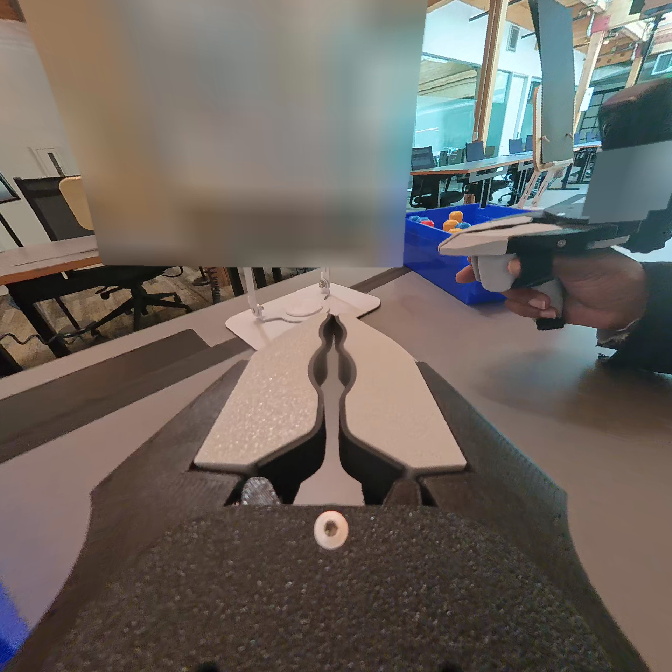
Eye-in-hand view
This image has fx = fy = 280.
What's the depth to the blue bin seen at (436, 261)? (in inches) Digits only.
19.6

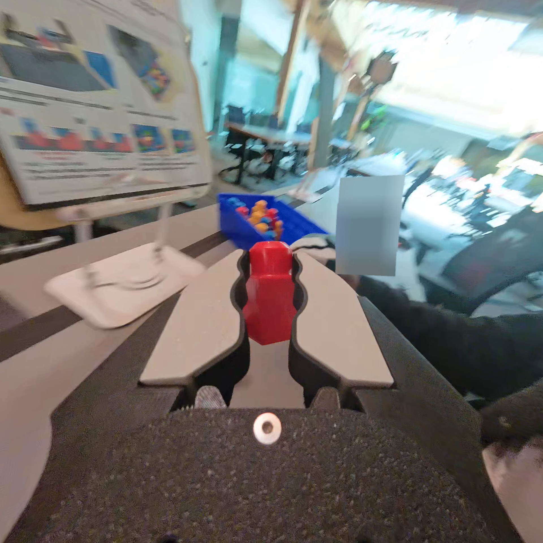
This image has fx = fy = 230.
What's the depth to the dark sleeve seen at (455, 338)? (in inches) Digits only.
15.2

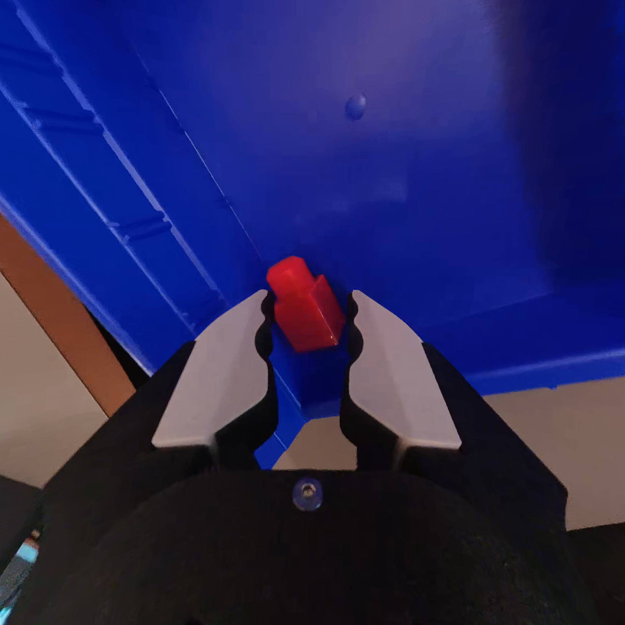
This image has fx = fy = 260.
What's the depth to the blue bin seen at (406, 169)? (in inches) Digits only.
5.3

